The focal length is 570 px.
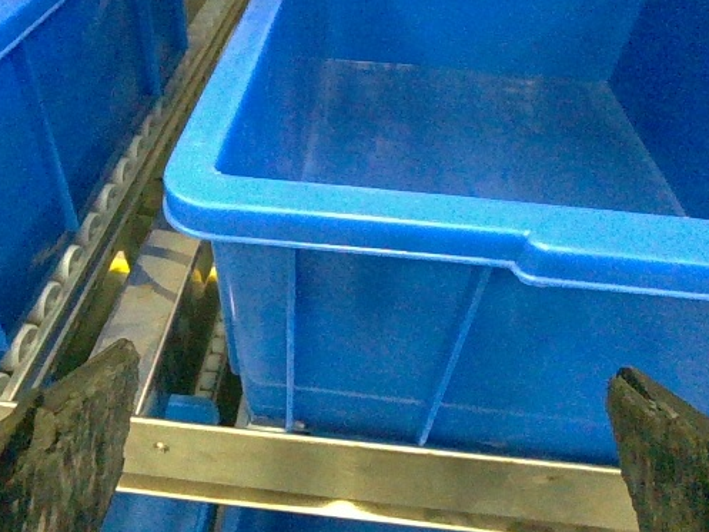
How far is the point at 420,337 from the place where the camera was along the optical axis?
0.23 metres

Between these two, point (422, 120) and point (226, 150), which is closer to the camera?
point (226, 150)

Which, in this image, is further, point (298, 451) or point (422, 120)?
point (422, 120)

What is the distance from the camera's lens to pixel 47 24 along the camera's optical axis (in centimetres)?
29.1

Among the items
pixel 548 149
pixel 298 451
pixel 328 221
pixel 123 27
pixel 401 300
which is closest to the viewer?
pixel 328 221

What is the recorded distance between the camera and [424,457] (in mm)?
270

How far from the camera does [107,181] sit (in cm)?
41.9

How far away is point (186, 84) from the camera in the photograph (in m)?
0.53

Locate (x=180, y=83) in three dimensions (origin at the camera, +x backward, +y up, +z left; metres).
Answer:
(-0.531, 0.176, 0.168)

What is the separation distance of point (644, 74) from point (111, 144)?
49.0 cm

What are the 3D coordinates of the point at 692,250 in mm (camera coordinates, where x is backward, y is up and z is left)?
(-168, 5, -96)

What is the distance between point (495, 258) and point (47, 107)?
0.901 ft

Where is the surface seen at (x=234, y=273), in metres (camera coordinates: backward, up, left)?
(-0.203, -0.003, 0.043)

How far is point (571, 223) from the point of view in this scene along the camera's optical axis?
0.561ft

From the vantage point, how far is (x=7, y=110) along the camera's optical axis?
0.27 metres

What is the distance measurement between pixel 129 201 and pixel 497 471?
311mm

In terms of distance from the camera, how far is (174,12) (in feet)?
1.72

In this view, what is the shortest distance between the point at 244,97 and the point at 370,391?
0.14m

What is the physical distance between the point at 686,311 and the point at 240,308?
0.16 metres

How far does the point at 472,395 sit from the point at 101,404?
200 mm

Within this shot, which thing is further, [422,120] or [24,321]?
[422,120]

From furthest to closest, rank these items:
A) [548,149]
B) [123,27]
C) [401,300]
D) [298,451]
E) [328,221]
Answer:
1. [548,149]
2. [123,27]
3. [298,451]
4. [401,300]
5. [328,221]

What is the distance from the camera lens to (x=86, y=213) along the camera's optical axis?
389mm
